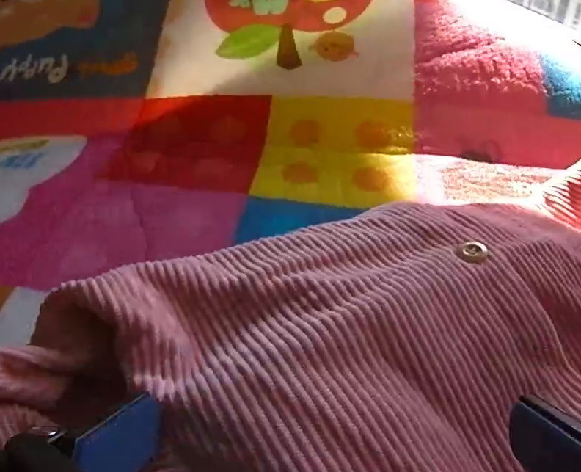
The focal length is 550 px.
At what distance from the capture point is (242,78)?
0.376 m

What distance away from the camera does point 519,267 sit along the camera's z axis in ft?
0.645

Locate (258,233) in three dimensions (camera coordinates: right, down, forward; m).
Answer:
(-0.017, -0.001, 0.285)

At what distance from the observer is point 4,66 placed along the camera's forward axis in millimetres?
400

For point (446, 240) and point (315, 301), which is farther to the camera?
point (446, 240)

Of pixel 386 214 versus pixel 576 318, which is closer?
pixel 576 318

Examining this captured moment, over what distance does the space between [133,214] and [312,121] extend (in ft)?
0.446

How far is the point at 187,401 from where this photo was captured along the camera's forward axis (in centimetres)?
15.0

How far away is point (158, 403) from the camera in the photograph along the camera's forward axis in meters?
0.150

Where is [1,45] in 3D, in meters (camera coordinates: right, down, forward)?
(-0.250, -0.165, 0.406)

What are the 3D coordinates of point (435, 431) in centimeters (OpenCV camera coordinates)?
(4.2, 5.7, 15.0)

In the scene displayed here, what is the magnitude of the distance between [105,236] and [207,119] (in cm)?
12.7

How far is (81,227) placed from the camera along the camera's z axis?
279 mm

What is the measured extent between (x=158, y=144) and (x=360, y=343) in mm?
235

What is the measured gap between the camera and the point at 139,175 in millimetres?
323

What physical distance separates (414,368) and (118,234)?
0.176m

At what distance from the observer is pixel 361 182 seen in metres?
0.327

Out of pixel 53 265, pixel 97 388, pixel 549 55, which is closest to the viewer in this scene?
pixel 97 388

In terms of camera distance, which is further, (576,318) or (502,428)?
(576,318)

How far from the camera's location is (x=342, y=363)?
15.8 cm

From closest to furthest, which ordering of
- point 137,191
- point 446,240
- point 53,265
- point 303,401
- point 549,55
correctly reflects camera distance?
point 303,401, point 446,240, point 53,265, point 137,191, point 549,55

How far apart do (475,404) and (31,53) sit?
420 millimetres

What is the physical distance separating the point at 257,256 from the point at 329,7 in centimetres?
27.3
